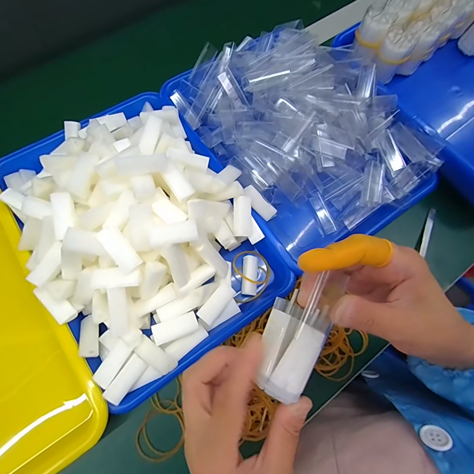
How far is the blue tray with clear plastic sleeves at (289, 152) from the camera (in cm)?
36.4
